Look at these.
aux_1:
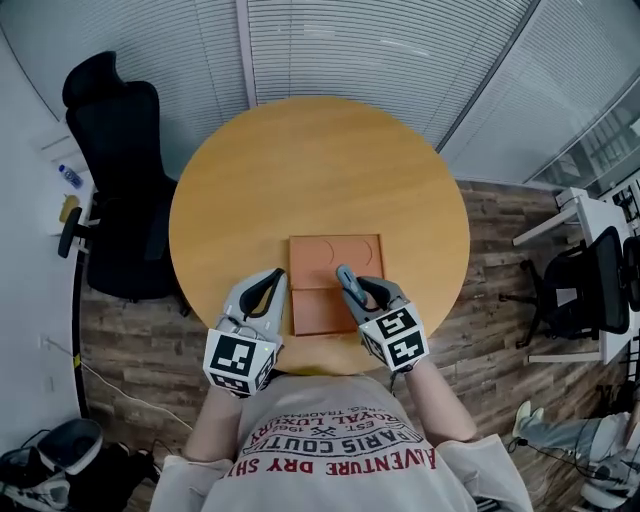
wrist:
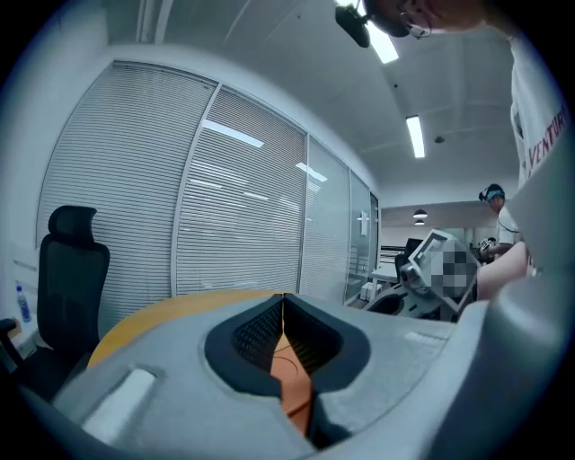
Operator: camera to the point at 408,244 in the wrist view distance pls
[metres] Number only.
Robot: 1.03
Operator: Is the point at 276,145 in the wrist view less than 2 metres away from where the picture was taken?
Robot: Yep
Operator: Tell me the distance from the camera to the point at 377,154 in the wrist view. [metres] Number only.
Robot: 2.76
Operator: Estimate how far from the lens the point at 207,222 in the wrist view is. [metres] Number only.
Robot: 0.83
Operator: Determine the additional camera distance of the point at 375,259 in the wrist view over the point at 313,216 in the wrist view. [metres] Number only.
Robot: 1.64
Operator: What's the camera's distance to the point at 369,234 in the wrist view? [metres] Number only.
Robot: 2.75
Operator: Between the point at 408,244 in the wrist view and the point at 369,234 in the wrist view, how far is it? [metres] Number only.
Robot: 1.87
